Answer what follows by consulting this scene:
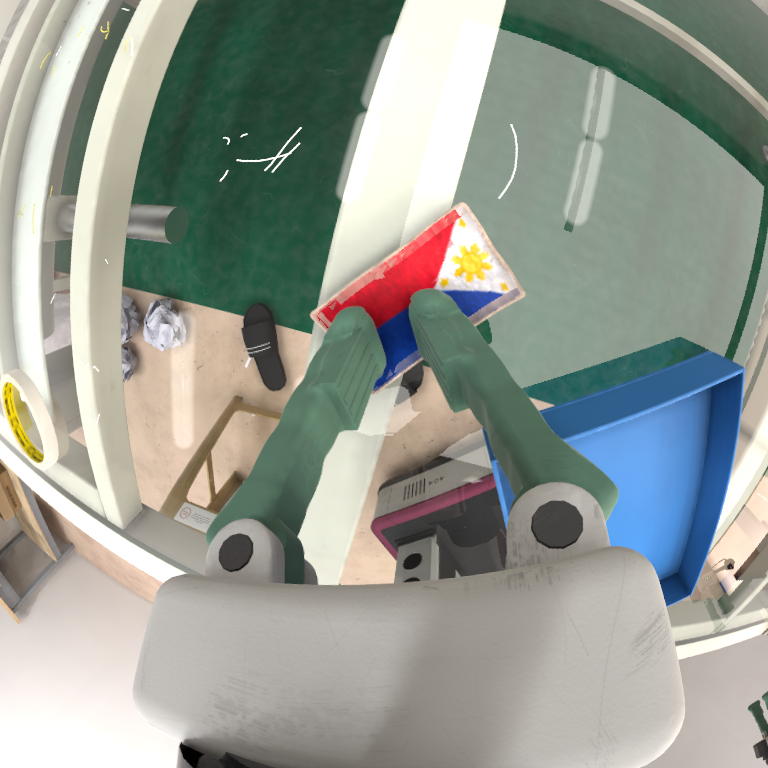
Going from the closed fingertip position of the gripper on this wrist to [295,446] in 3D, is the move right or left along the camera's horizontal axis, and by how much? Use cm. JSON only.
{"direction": "left", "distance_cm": 2.9}

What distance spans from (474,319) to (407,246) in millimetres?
39

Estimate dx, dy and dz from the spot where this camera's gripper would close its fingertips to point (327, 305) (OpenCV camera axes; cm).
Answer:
(-2.8, -1.1, 0.4)

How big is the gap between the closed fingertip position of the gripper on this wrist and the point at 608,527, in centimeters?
16.5

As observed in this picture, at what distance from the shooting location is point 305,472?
0.092 meters

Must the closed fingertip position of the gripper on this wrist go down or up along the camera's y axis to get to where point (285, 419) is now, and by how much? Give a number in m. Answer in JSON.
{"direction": "down", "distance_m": 0.031}

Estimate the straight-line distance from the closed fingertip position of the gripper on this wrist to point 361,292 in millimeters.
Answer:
21

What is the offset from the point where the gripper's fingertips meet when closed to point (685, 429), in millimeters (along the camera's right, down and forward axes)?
(154, 45, 1)

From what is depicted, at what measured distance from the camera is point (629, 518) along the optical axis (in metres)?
0.158

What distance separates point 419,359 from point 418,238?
0.160 feet

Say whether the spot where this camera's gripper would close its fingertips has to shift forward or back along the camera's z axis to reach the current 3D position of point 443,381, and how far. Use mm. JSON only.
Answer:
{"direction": "back", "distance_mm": 32}

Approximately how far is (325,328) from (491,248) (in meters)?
0.074

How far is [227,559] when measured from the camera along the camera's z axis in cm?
6.3

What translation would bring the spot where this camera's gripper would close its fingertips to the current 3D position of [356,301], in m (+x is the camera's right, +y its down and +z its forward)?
(-0.016, -0.012, 0.003)

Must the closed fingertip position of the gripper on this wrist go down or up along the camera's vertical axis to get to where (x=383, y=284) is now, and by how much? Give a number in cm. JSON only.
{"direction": "up", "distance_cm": 1.8}

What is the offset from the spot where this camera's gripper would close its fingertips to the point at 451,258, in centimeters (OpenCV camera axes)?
(2.1, -2.7, -0.8)

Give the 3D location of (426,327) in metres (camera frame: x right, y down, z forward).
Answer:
(0.014, -0.018, 0.110)

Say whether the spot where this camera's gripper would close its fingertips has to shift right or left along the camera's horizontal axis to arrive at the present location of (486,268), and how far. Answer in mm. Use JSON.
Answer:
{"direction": "right", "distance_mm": 35}

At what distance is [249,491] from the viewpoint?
3.15 inches

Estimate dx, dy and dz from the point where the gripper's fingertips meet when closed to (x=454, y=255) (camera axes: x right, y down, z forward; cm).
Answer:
(2.2, -2.8, -0.8)
